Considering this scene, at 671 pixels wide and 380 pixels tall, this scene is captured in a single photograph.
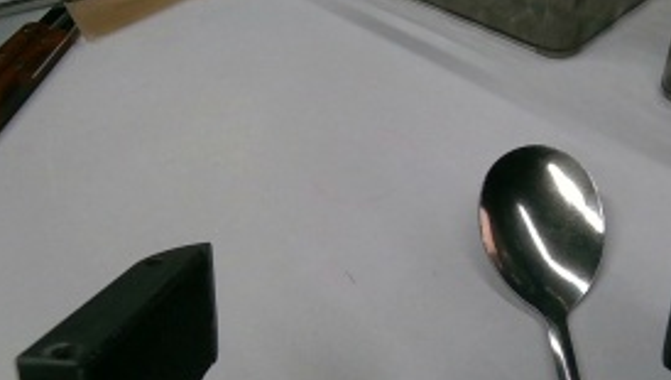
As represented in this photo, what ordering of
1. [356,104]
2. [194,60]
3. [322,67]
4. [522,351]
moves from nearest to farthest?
[522,351] → [356,104] → [322,67] → [194,60]

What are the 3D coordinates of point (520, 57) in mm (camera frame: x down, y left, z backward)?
(-55, -78, -221)

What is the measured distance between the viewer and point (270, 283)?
0.169 m

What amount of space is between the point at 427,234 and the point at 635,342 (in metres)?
0.067

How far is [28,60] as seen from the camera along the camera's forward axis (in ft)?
0.977

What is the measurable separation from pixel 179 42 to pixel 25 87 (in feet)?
0.258

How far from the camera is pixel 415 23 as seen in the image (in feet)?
0.843

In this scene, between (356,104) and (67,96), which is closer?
(356,104)

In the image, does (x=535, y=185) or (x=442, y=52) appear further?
(x=442, y=52)

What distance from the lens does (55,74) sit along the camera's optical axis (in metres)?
0.302

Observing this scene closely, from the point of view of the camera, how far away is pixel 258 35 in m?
0.283

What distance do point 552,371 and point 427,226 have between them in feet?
0.196

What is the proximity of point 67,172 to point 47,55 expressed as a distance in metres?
0.103

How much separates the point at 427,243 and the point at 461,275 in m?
0.016

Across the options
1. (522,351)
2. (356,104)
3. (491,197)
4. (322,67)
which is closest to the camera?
(522,351)

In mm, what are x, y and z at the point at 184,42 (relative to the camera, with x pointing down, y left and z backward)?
(-77, 78, -295)

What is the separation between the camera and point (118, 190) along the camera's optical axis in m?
0.220

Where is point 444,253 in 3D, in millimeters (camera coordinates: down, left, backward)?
(20, -34, -161)

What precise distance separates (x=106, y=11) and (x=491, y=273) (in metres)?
0.268

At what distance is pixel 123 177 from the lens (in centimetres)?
22.5

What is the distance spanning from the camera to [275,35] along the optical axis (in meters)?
0.279

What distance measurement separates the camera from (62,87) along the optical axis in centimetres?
29.1
